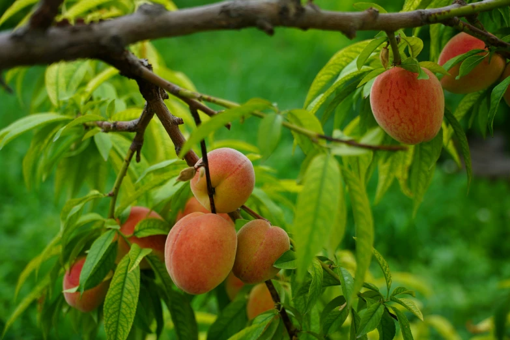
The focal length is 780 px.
Less than 36 centimeters from the camera: is that where the green leaf @ <361, 228> is? Answer yes or no.
no

Which is closer to where the photo was taken from, pixel <501, 68> or the peach @ <200, 252>?
peach @ <200, 252>

Estimate depth: the tree branch @ <205, 162>. Measure in cm.
65

am i right that pixel <270, 246> is further from camera than pixel <357, 200>
Answer yes or no.
yes

Depth estimate for pixel <181, 267>, please. Measure in cm.
70

Based on this photo, what's the distance between the peach @ <200, 252> and the tree branch @ <205, 162> (cm)?
9

